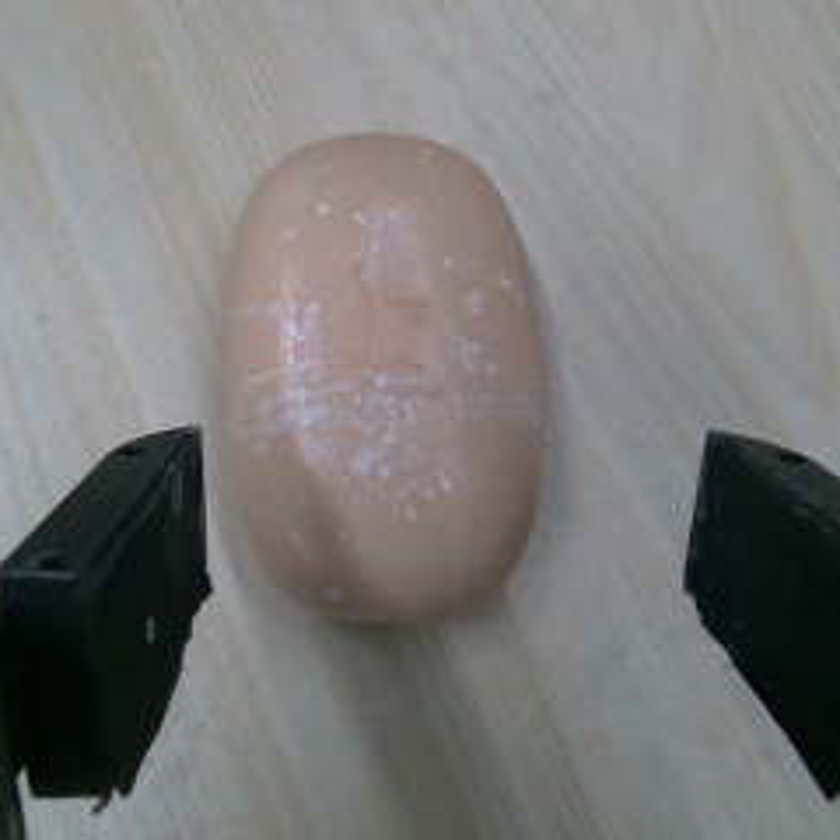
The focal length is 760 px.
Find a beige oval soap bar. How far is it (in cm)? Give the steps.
Location: (383, 330)
Edges: (383, 138), (383, 621)
Size in pixels = 621 - 138 = 483 px
True size ≈ 8.9 cm
Distance = focal length · true size / size in pixels = 760 · 8.9 / 483 = 14.0 cm
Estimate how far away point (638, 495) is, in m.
0.155
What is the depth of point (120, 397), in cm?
15.2
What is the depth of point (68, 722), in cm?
6.8
